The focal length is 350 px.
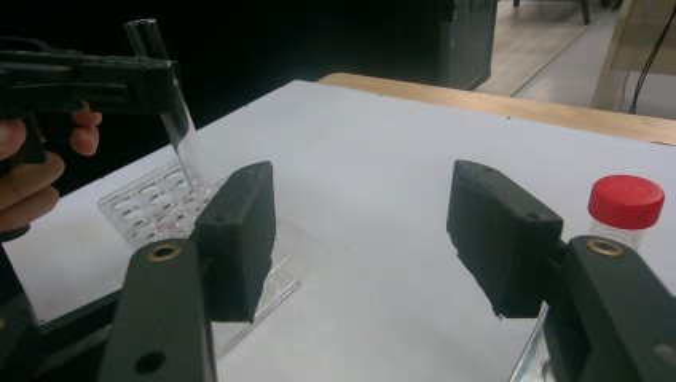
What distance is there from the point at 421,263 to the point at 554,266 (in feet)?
0.69

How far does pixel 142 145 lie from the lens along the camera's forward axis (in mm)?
954

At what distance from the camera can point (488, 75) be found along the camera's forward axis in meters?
2.07

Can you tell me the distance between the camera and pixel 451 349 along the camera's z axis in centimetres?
22.1

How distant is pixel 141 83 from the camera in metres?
0.17

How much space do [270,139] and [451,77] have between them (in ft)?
4.80

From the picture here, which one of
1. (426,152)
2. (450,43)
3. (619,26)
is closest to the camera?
(426,152)

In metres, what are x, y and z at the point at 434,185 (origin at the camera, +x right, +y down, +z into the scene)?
(0.099, -0.006, 0.356)

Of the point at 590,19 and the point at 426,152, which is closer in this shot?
the point at 426,152

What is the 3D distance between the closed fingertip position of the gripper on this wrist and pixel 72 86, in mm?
150

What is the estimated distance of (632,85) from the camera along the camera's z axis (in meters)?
1.28

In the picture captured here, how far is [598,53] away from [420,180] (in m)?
2.73

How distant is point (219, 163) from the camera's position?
18.16 inches

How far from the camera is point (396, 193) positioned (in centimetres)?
35.6

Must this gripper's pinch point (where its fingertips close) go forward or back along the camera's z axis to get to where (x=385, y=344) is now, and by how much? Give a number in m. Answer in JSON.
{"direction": "forward", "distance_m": 0.118}

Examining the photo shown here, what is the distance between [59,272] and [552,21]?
3.82 meters

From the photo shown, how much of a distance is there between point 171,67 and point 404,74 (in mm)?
1459

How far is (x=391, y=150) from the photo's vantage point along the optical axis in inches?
16.60

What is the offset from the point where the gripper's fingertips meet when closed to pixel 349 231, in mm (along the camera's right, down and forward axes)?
(2, 31, 210)

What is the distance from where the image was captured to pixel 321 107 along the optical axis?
553 mm

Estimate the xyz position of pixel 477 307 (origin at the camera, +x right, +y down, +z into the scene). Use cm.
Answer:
(9.8, 8.2, 24.1)

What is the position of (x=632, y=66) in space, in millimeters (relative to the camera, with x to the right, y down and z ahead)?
(1057, -450, 1237)

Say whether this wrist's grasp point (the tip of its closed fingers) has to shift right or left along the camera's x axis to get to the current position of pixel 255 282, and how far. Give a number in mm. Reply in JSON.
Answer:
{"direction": "left", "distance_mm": 29}

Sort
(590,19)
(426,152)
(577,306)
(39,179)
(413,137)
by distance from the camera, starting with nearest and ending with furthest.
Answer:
(577,306) < (39,179) < (426,152) < (413,137) < (590,19)

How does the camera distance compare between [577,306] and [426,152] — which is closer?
[577,306]

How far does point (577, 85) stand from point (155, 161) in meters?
2.31

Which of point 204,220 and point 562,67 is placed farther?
point 562,67
